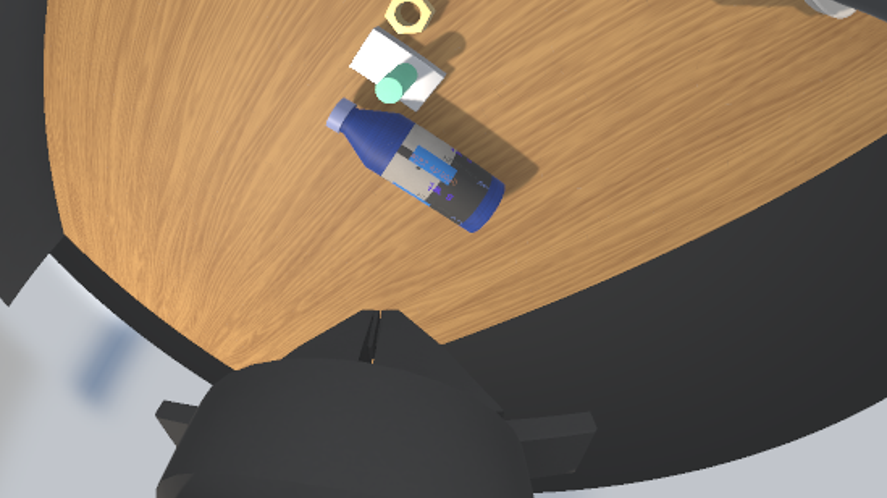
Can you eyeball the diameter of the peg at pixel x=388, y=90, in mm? 21 millimeters
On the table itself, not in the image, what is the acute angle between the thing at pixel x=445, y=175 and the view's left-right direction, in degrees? 33 deg
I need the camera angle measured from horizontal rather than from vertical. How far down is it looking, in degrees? 46 deg
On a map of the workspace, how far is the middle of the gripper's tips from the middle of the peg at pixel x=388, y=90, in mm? 55 millimeters
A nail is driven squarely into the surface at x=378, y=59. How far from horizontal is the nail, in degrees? 90 deg
